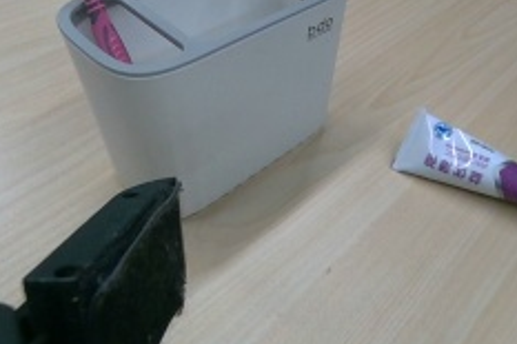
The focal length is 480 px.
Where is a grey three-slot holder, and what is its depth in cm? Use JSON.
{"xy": [214, 83], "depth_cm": 23.2}
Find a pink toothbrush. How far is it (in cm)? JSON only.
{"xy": [107, 32], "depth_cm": 23.6}
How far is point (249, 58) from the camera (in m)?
0.240
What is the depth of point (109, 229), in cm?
7.6
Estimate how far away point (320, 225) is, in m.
0.296
